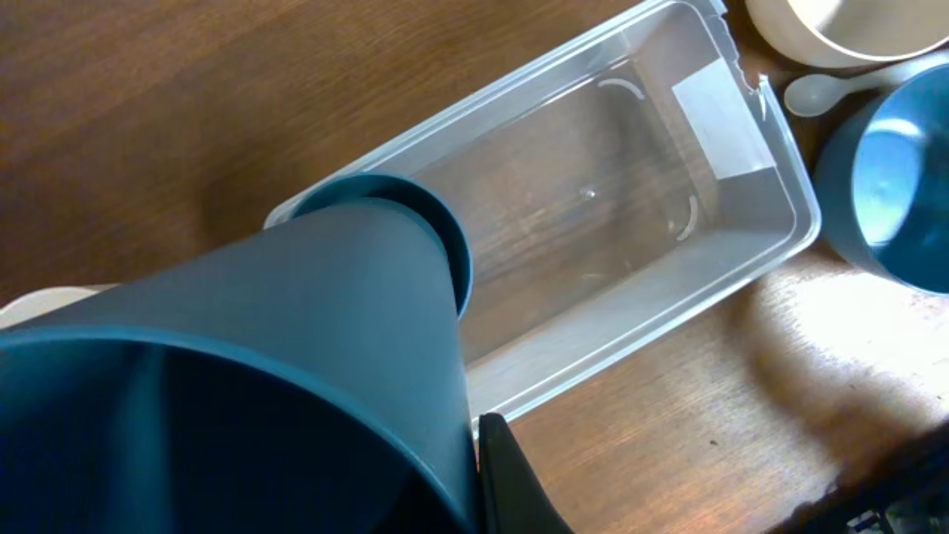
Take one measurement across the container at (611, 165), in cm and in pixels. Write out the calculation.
True size: about 18.6 cm
Edge pixels: (518, 71), (666, 332)
Size in pixels = sqrt((666 - 518)^2 + (332 - 71)^2) = 300 px
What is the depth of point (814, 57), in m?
0.362
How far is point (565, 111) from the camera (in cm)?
39.0
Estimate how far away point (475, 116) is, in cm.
30.9
